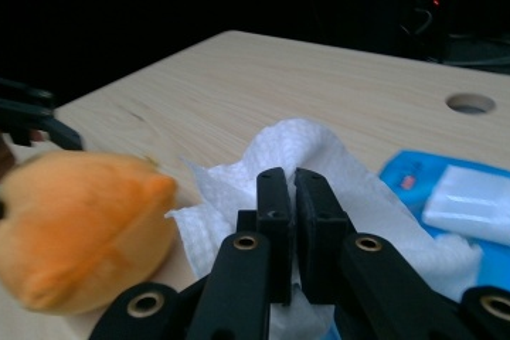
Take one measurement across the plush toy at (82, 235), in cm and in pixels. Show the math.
Real size ~ 10.8 cm
Edge pixels: (78, 312), (87, 152)
Size in pixels = sqrt((87 - 78)**2 + (312 - 152)**2) = 160 px
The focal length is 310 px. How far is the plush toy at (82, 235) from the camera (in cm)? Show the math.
Depth = focal length * real size / size in pixels = 310 * 10.8 / 160 = 20.9 cm
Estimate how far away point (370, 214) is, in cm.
11.7
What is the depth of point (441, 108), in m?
0.36
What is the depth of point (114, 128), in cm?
46.3
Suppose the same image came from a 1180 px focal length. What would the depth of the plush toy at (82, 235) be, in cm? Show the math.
Depth = focal length * real size / size in pixels = 1180 * 10.8 / 160 = 79.7 cm
